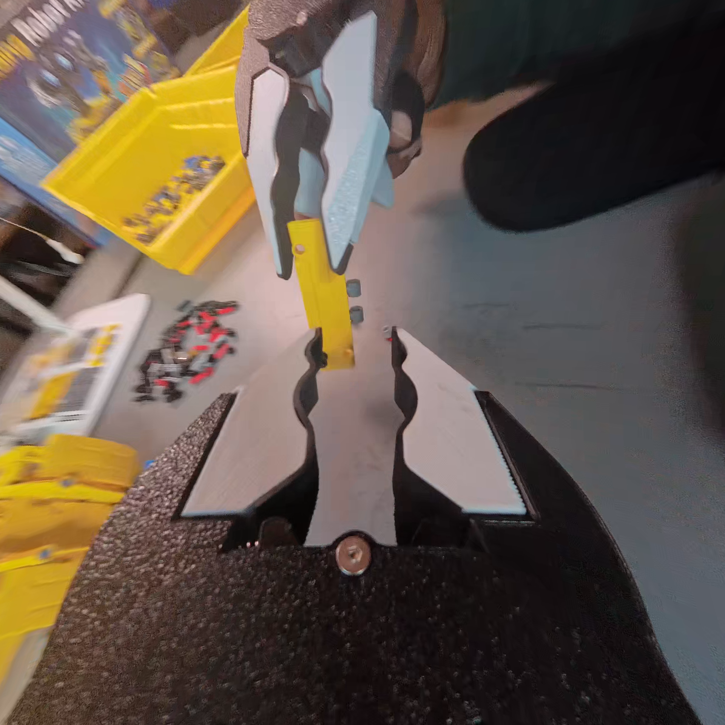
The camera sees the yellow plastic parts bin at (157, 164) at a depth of 19.9 inches.
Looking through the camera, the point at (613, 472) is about 5.6 inches away.
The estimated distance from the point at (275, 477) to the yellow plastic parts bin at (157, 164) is 25.4 inches.
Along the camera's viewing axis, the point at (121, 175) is 18.8 inches out.
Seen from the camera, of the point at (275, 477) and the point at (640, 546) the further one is the point at (640, 546).
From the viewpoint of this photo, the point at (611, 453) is 5.7 inches away.
